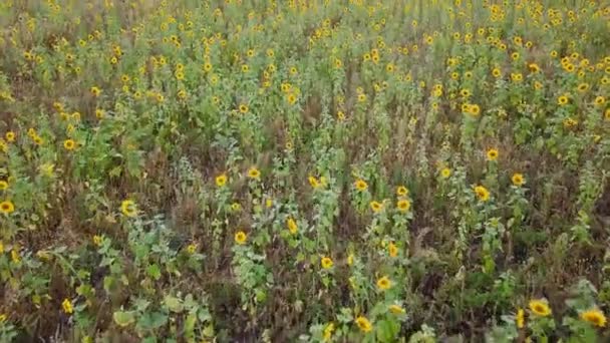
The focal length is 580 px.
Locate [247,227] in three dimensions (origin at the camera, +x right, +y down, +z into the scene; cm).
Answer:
(-40, 39, 402)

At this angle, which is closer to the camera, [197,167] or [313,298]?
[313,298]

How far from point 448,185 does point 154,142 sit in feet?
8.21

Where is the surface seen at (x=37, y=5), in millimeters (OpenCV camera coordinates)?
(-3982, -2473, 8648)

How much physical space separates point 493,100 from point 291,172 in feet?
6.76

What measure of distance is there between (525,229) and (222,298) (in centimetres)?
205

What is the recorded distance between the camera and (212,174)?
4719mm

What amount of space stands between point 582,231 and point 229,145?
274cm

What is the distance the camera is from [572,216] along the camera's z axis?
4.00 metres

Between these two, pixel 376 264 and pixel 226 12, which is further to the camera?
pixel 226 12

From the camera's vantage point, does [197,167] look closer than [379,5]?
Yes

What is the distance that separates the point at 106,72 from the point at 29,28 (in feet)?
6.52

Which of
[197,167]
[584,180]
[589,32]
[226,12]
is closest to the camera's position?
[584,180]

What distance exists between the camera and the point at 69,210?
420 centimetres

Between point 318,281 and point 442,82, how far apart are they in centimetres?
332

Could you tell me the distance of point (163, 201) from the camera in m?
4.40

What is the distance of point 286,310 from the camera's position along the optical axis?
3.34 m

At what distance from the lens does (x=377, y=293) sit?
3.26 metres

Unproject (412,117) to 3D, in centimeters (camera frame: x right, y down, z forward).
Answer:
(92, -46, 497)

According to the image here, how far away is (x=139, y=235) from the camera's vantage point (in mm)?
3475

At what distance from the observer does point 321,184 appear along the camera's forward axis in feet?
11.8

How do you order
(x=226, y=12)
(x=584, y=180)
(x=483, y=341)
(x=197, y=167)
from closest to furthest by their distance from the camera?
1. (x=483, y=341)
2. (x=584, y=180)
3. (x=197, y=167)
4. (x=226, y=12)

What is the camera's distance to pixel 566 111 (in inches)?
186
